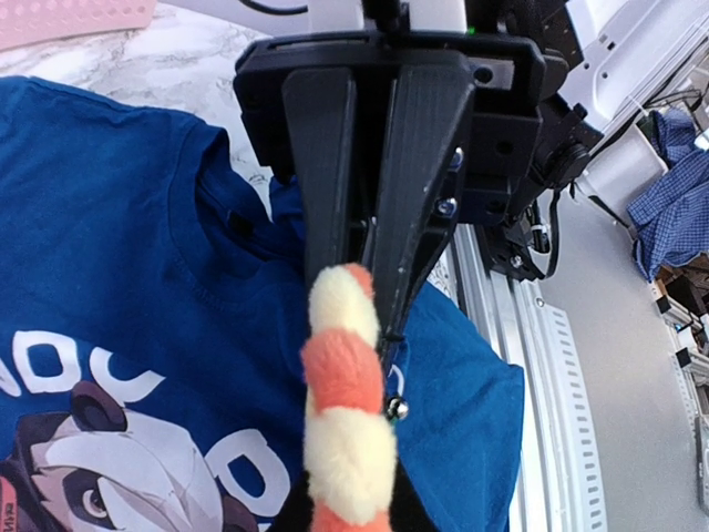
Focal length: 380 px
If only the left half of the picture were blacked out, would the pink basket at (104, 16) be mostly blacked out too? yes
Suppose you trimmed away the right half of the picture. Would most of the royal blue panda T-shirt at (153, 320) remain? yes
